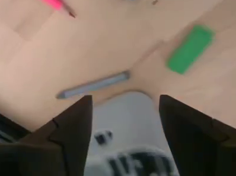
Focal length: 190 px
The end effector points straight at the green eraser at (190, 49) after shifting 6.8 cm right and 1.2 cm up.
In camera coordinates, the slim grey stick at (93, 85) has a depth of 21.1 cm.
In the left-right direction, the slim grey stick at (93, 85) is displaced from the claw by 2.8 cm left.
